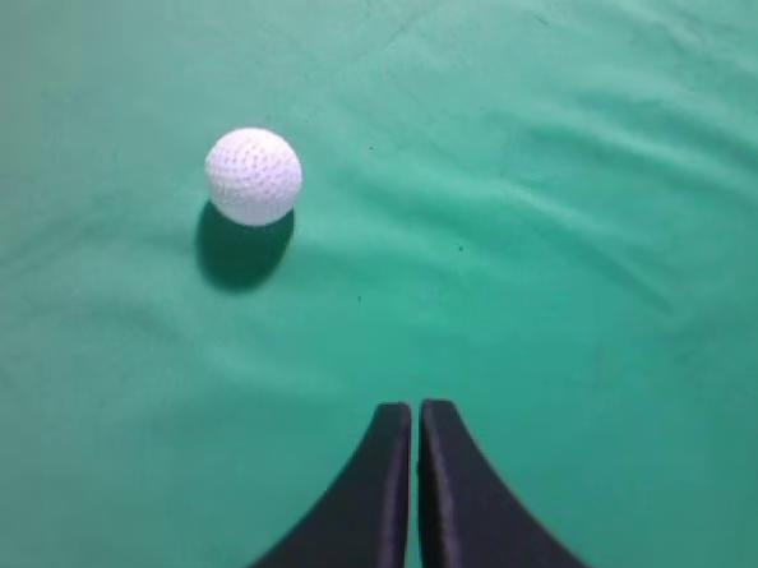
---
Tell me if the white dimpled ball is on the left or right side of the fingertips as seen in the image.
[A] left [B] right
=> A
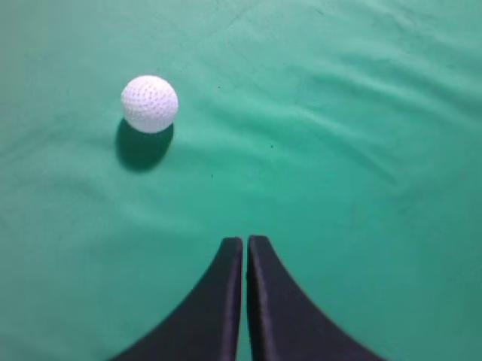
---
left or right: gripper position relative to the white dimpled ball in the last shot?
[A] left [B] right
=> B
